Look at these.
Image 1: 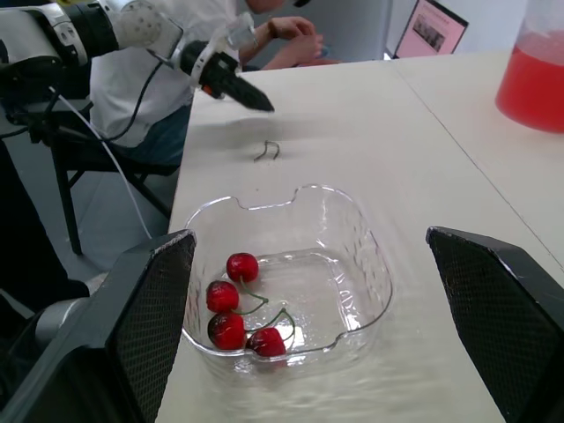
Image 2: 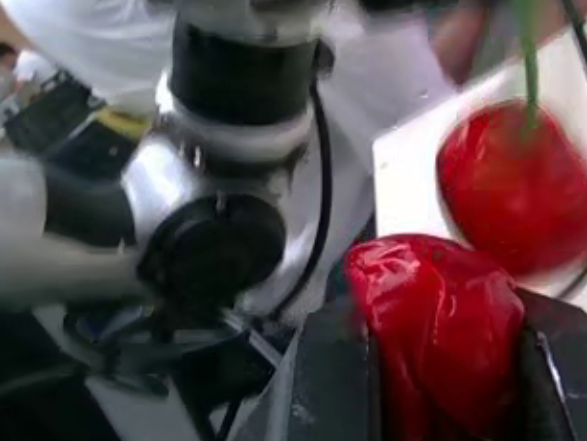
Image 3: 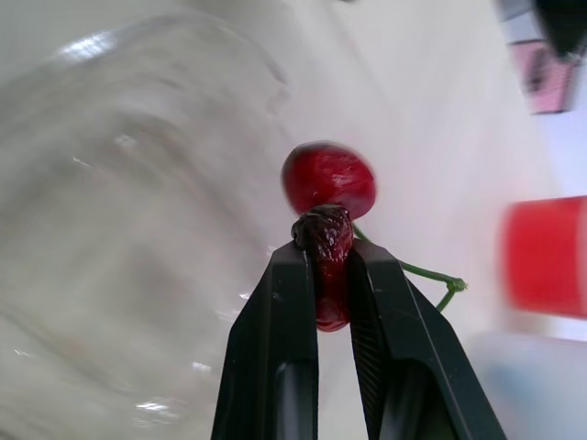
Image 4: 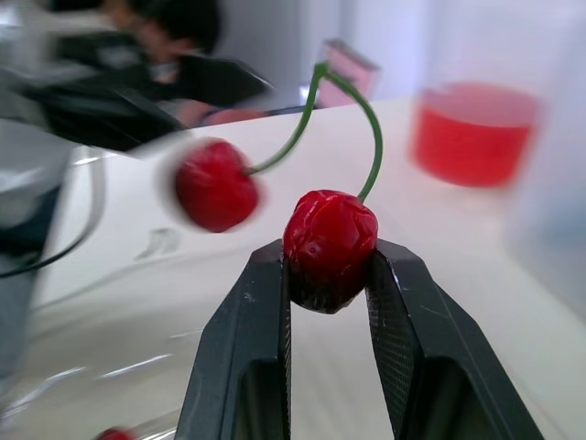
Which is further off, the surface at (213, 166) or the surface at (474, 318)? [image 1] the surface at (213, 166)
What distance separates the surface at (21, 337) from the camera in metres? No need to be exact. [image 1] 0.38 m
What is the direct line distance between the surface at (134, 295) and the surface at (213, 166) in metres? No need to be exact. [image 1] 0.42 m
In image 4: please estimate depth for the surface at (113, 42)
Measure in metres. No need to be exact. 0.19 m
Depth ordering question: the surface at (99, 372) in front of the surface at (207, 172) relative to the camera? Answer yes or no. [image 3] yes
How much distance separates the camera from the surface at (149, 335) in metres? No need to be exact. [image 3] 0.17 m
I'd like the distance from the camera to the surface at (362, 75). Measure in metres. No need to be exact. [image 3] 0.29 m
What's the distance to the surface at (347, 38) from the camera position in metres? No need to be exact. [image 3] 0.28 m
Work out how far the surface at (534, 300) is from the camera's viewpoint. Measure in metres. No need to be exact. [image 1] 0.06 m
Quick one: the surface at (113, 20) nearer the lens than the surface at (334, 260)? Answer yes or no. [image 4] no
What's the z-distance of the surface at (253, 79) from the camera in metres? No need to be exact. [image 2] 0.30 m
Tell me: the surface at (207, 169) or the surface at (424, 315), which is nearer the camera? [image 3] the surface at (424, 315)
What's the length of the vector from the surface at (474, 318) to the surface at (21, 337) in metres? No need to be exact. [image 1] 0.47 m
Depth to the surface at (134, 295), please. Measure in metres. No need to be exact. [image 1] 0.06 m
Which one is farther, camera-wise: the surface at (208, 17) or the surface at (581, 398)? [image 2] the surface at (208, 17)
